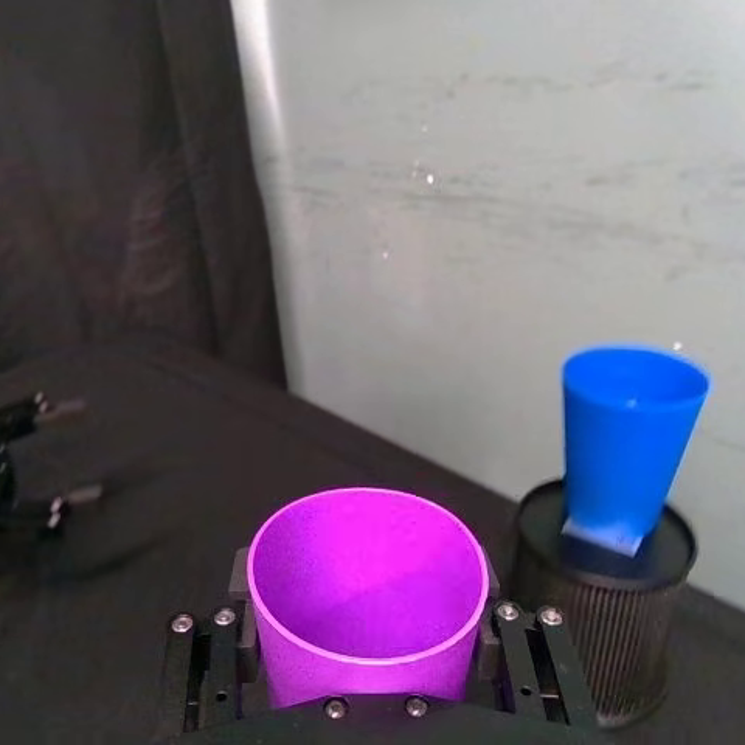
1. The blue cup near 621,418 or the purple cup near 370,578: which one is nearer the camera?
the purple cup
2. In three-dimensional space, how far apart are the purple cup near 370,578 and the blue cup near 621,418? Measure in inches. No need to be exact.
around 6 inches
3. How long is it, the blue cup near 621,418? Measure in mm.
around 102 millimetres
